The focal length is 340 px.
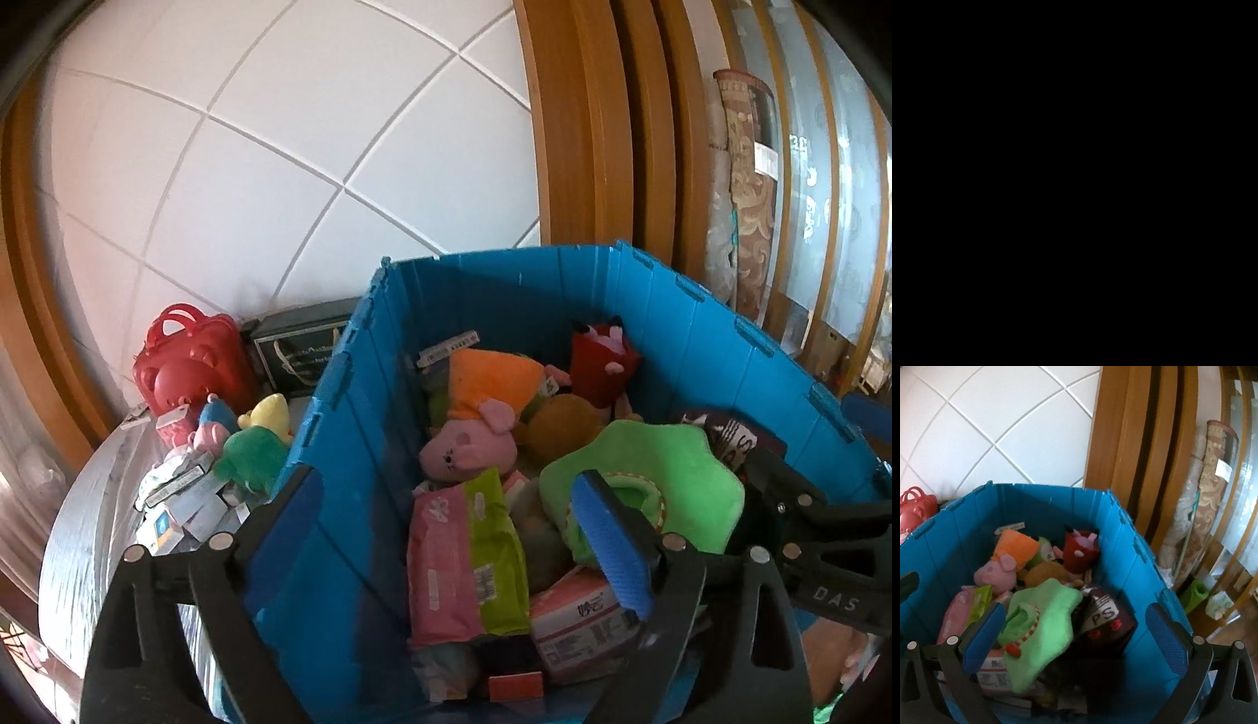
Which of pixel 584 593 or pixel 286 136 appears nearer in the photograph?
pixel 584 593

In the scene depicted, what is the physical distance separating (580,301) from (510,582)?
0.459 m

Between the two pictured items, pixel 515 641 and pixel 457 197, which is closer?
pixel 515 641

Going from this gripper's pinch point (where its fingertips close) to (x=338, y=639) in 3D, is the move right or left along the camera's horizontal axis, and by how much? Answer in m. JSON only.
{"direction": "left", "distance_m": 0.059}

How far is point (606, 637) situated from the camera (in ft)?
0.632

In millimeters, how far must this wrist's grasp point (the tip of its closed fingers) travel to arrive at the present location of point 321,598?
105

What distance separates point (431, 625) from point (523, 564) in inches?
3.68

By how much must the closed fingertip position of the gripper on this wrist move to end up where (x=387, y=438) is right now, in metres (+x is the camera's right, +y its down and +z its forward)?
(-0.054, 0.024, 0.185)

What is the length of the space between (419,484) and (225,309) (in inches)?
27.54

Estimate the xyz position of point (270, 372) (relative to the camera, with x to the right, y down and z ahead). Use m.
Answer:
(-0.390, -0.011, 0.699)

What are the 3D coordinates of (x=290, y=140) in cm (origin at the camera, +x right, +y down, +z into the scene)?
(-33.5, -51.7, 55.9)

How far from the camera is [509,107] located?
0.587 m

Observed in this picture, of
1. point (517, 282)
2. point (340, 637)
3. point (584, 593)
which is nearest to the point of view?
point (340, 637)

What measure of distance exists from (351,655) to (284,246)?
782 millimetres

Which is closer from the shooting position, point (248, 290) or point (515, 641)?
point (515, 641)

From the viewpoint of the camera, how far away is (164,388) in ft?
1.876

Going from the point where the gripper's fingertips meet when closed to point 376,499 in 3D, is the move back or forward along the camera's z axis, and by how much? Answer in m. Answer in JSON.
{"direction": "forward", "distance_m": 0.128}

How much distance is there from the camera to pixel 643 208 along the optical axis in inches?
25.04

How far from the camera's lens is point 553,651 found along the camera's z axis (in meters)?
0.201

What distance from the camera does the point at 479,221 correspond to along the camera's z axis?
0.732 metres

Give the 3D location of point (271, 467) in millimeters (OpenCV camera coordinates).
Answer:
(-283, 149, 500)

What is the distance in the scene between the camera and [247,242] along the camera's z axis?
66.5 centimetres

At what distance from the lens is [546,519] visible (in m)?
0.317

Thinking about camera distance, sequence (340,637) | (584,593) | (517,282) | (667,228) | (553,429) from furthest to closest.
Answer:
(667,228)
(517,282)
(553,429)
(584,593)
(340,637)

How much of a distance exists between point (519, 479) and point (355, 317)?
0.244 meters

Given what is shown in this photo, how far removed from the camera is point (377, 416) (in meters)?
0.303

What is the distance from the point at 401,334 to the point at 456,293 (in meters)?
0.128
